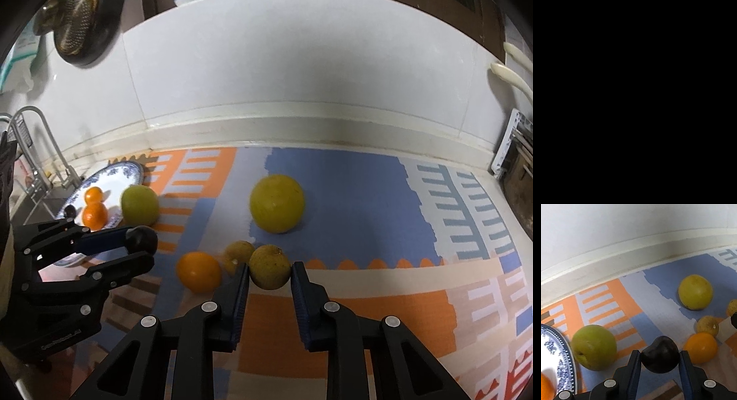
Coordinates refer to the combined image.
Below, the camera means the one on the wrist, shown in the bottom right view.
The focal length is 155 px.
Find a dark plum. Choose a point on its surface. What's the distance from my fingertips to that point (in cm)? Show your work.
Where the fingertips would meet: at (659, 355), depth ≈ 13.1 cm
Dark plum: at (660, 358), depth ≈ 11.2 cm
Ahead = object depth - fingertip depth = 11.2 - 13.1 = -1.9 cm
Right of the fingertips ≈ 0.1 cm
Down from the fingertips ≈ -0.3 cm
Distance = √(ahead² + right² + down²) = √((-1.9)² + 0.1² + (-0.3)²) = 1.9 cm
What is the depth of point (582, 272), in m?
0.255
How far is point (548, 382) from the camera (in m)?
0.116
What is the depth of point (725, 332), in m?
0.191
